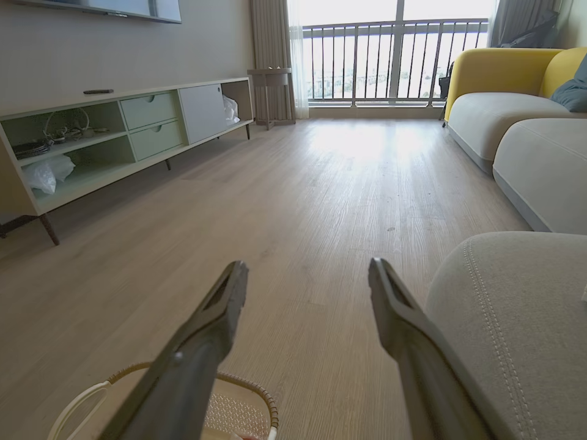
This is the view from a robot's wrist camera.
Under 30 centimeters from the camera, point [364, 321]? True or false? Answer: false
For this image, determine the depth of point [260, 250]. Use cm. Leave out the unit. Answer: 107.1
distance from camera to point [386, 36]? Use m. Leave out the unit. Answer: 3.092
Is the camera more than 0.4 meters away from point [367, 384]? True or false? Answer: true
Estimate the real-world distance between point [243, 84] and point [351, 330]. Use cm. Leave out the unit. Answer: 228.8
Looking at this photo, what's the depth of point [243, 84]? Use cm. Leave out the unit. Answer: 247.7
